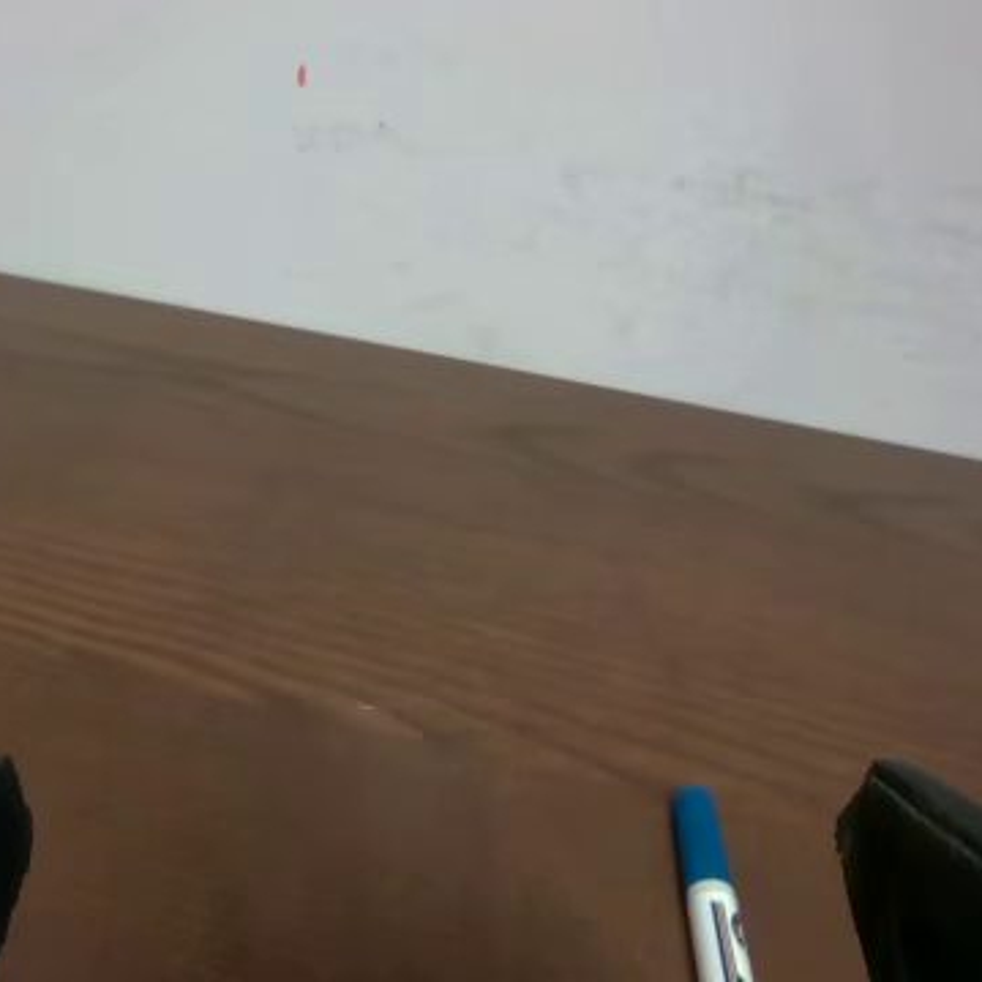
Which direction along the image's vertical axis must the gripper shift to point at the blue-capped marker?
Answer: down
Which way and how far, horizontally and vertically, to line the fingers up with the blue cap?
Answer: 8.7 cm to the right; 15.4 cm down
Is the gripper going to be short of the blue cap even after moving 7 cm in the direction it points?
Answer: yes
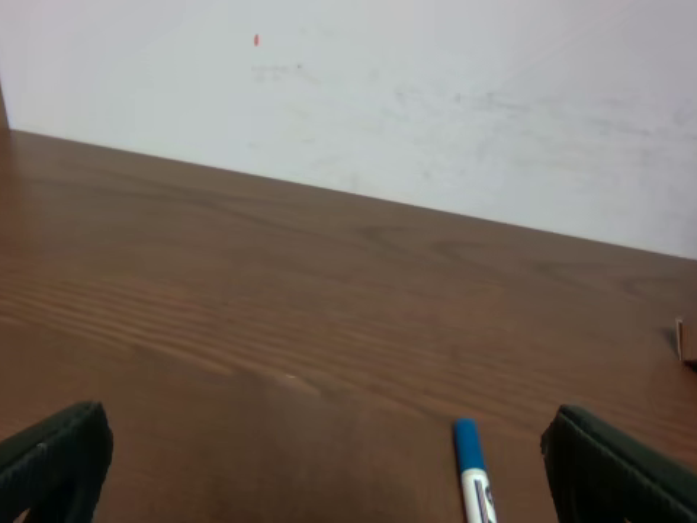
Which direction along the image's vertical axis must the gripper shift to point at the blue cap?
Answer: down
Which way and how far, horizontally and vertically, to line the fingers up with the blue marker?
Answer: 8.4 cm to the right; 15.5 cm down
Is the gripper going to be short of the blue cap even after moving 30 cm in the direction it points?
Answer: no
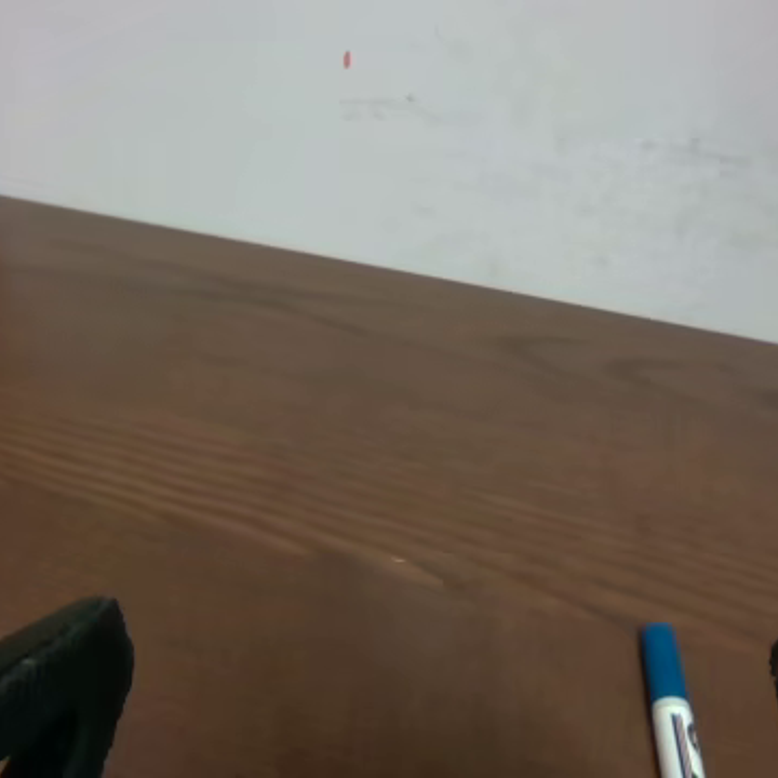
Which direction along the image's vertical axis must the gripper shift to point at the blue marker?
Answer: down
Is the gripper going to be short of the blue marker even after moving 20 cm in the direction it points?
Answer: no
